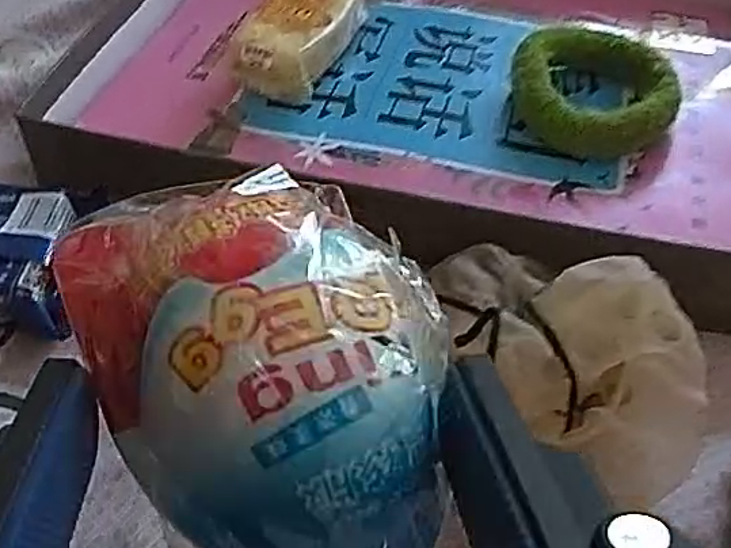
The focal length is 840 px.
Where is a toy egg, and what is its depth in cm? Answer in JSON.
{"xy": [282, 441], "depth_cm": 10.0}
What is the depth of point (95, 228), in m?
0.130
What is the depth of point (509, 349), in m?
0.190
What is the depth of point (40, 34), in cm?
40.0
